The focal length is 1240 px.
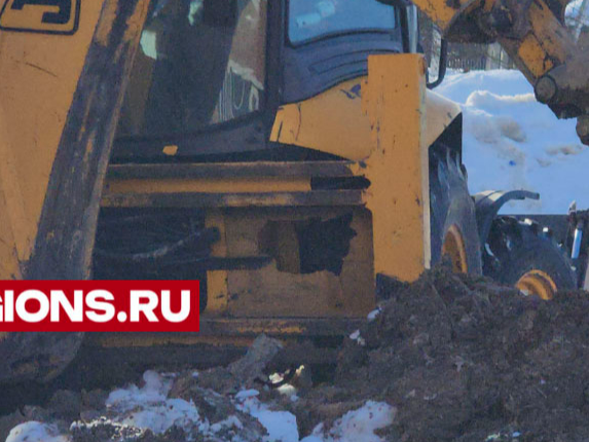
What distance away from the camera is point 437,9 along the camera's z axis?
430 centimetres

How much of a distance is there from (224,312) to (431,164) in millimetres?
1227

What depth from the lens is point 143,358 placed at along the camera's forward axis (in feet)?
17.4

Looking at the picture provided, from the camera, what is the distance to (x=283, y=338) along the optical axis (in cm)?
518

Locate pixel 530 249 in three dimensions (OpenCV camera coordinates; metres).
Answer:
(1.41, 0.17, 7.42)

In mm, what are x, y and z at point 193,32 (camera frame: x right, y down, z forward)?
(-441, -824, 5364)

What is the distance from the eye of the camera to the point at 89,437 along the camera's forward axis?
390 cm

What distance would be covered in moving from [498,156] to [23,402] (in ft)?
37.7

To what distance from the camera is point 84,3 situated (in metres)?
4.79

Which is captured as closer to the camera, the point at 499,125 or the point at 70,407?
the point at 70,407

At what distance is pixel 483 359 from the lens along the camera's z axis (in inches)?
178

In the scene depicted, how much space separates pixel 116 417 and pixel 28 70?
1437 millimetres

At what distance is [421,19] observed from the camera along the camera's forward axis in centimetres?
671

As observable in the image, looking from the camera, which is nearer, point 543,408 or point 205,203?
point 543,408

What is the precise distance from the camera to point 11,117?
15.9ft

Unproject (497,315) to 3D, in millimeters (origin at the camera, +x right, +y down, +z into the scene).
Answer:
(757, 350, 4677)

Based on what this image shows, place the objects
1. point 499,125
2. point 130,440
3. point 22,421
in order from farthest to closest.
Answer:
point 499,125
point 22,421
point 130,440

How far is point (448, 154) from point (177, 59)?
5.18ft

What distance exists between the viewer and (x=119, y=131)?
5489mm

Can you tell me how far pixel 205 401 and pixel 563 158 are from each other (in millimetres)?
12644

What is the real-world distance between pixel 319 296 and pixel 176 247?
0.65m

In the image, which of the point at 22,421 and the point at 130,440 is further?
the point at 22,421

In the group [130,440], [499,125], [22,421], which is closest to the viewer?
[130,440]
